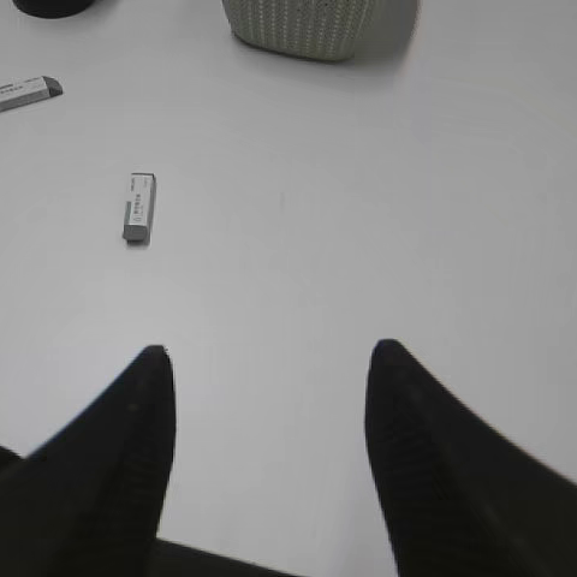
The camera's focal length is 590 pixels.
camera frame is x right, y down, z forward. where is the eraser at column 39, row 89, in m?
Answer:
(-0.185, -0.135, 0.455)
